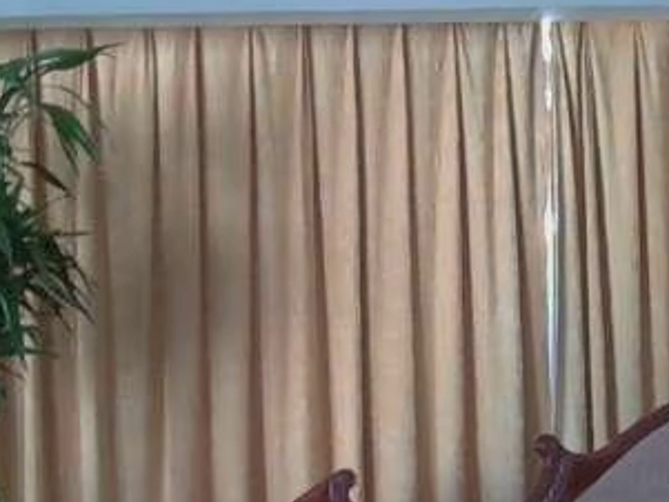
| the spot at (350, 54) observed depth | 10 feet. |
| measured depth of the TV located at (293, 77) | Not visible. |
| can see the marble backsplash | Nope. |
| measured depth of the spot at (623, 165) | 10 feet. |
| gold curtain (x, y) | (534, 294) |
